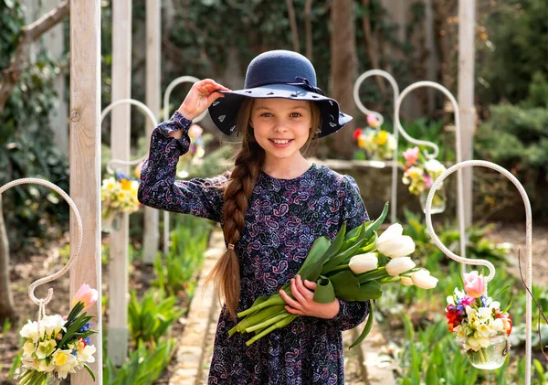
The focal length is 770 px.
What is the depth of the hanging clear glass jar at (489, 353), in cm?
191.5
